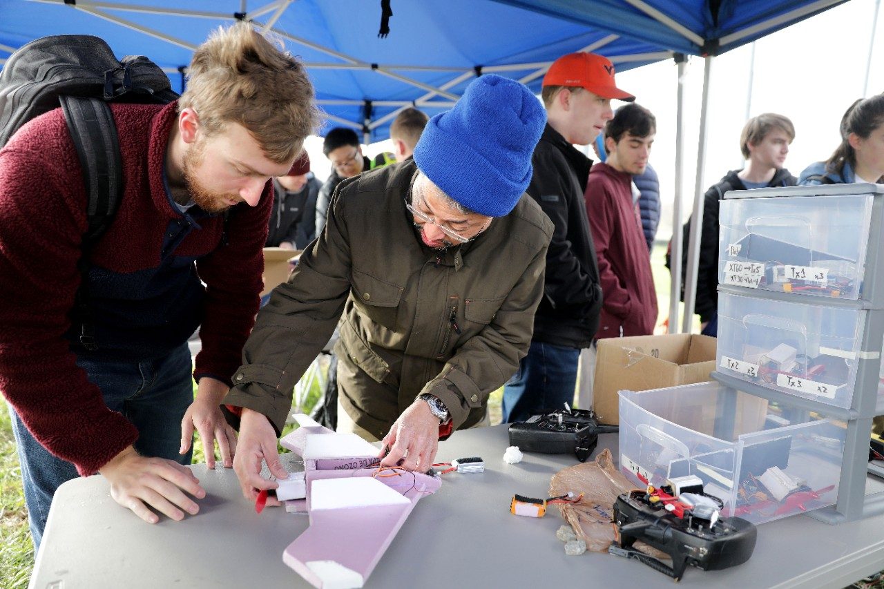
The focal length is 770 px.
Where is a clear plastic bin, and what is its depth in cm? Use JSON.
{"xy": [733, 447], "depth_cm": 105.6}
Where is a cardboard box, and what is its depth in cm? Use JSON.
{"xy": [648, 366], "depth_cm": 141.2}
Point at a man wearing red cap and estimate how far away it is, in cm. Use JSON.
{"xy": [572, 235], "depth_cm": 204.6}
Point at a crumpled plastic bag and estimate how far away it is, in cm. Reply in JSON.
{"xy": [594, 500], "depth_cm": 114.4}
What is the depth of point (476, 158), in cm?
121.1
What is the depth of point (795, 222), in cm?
118.0
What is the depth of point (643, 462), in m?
1.198
